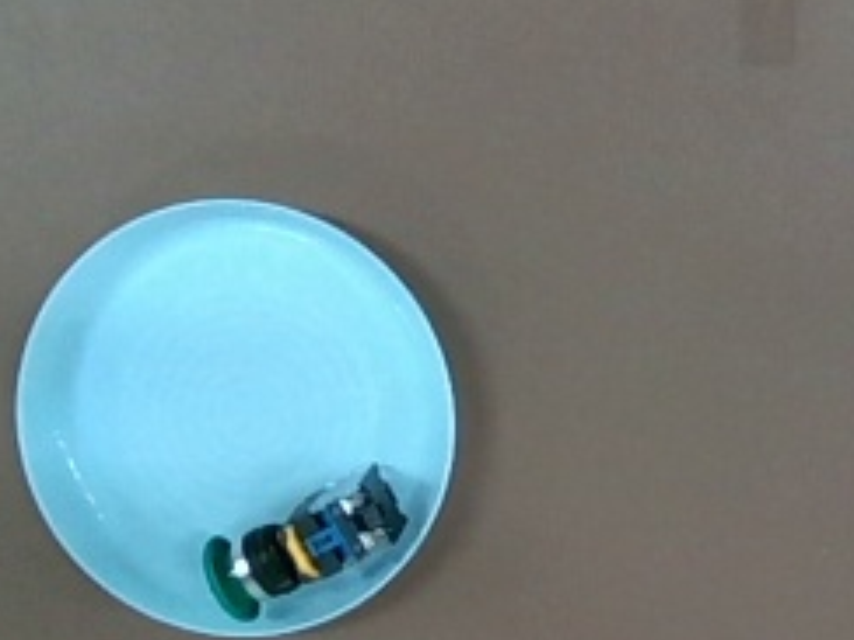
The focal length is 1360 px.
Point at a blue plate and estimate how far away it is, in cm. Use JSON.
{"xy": [229, 358], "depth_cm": 57.6}
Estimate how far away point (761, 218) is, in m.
0.561
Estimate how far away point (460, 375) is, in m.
0.575
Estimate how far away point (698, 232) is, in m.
0.563
